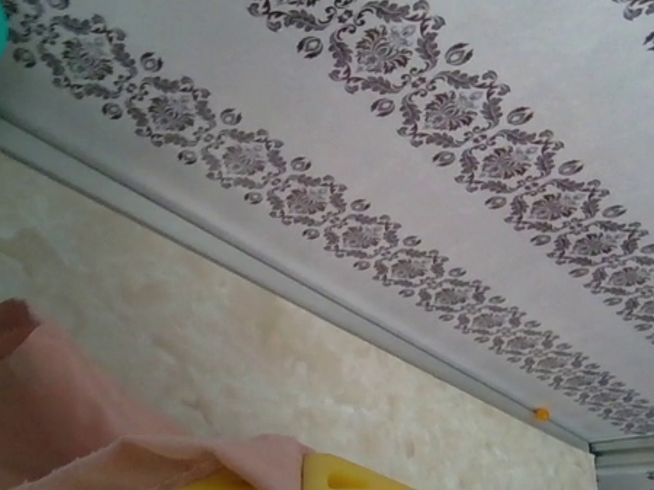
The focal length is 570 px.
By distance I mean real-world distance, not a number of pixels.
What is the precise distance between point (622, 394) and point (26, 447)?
635 mm

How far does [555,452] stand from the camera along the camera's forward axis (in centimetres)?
70.0

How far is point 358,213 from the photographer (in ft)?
1.45

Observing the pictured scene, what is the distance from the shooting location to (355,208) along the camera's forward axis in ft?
1.44

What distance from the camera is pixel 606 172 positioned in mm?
382

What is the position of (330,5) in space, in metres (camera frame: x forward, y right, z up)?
(0.302, 0.002, 0.124)

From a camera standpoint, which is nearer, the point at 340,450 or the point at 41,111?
the point at 41,111

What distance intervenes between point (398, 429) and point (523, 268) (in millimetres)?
184

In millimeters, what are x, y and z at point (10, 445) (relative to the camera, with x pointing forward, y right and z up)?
(294, -172, -109)

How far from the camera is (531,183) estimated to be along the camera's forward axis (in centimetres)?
39.9

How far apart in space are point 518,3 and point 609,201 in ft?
0.57

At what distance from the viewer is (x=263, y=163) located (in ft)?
1.33

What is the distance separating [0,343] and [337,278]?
291mm

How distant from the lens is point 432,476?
53.3 centimetres

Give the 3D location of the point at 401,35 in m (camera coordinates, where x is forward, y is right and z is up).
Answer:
(0.313, 0.040, 0.111)

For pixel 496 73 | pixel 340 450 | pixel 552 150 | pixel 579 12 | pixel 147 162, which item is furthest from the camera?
pixel 340 450

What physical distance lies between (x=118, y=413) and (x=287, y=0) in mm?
247

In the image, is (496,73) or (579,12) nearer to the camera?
(579,12)

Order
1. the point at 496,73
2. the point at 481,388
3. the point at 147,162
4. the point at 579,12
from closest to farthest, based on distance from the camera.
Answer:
1. the point at 579,12
2. the point at 496,73
3. the point at 147,162
4. the point at 481,388

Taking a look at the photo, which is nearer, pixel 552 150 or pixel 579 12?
pixel 579 12

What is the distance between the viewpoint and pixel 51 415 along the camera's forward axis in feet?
1.00

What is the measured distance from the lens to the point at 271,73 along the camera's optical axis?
341mm

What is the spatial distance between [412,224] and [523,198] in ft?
0.28
